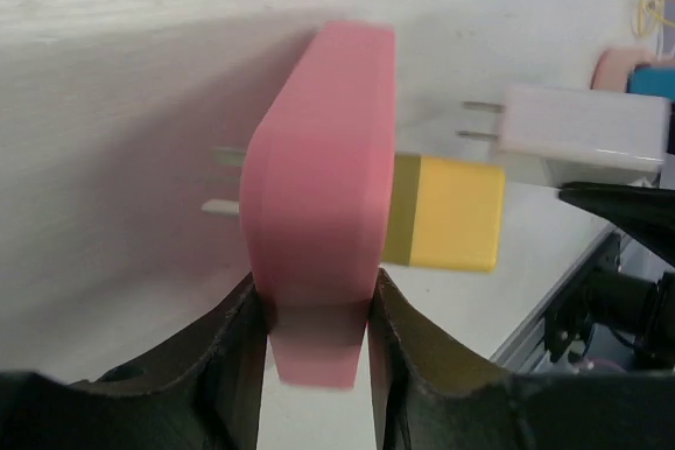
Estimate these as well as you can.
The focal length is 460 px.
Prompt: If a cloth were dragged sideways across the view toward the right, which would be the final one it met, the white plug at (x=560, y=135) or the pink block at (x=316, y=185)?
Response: the white plug

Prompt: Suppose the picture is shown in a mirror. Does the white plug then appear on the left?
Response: yes

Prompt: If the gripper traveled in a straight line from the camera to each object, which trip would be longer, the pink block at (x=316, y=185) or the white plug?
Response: the white plug

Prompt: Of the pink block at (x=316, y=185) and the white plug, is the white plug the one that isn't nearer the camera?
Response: yes

